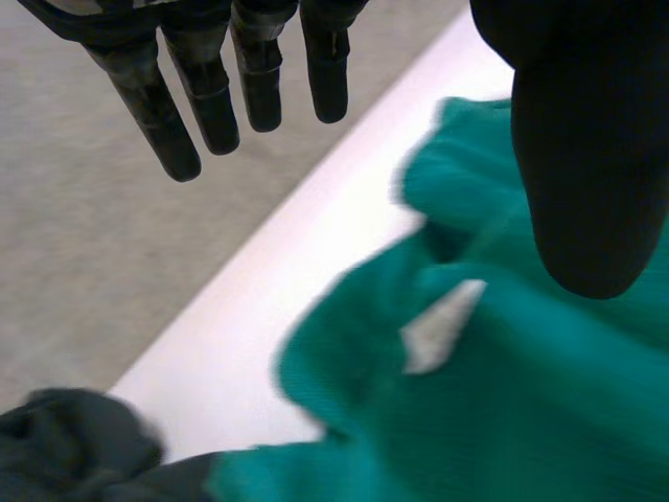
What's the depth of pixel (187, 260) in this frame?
About 69 cm.

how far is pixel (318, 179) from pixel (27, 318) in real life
I get 49 cm.

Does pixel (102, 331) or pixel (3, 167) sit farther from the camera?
Pixel (102, 331).

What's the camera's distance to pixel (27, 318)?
Estimated at 60 cm.

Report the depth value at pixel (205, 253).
Maybe 70 cm.

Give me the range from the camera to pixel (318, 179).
I'd estimate 70 cm.

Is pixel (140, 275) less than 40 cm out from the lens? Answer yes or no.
No

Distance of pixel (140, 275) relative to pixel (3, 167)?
Roughly 23 cm in a straight line.

